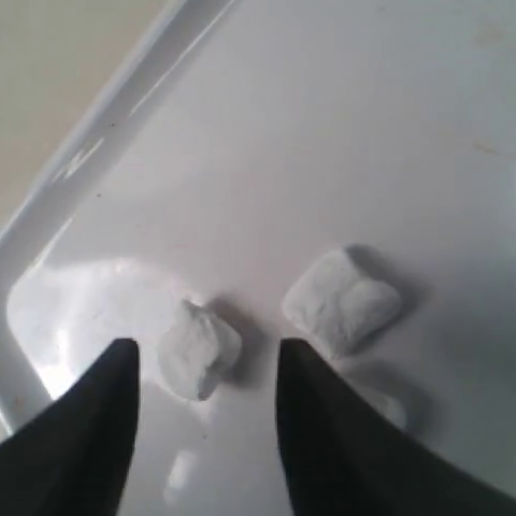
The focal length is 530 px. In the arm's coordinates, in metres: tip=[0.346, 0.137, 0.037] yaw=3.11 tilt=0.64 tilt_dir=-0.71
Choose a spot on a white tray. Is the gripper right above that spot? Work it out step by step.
White tray: pixel (268, 133)
Where the gripper would land: (293, 342)
Gap right in the image ≈ -0.011 m
Gap up in the image ≈ 0.069 m
Image right, in the arm's axes = (cos(yaw), sin(yaw)) = (cos(3.11), sin(3.11)) = (-1.000, 0.032)
Image up, in the arm's axes = (-sin(yaw), cos(yaw)) = (-0.032, -1.000)
Move = gap right × image right + gap up × image up = -0.011 × (-1.000, 0.032) + 0.069 × (-0.032, -1.000) = (0.009, -0.069) m
New position = tip + move = (0.346, 0.137) + (0.009, -0.069) = (0.355, 0.068) m
Distance to move = √(0.009² + (-0.069)²) = 0.070 m
Lined up (within 0.02 m)? 0.070 ≥ 0.02, so no
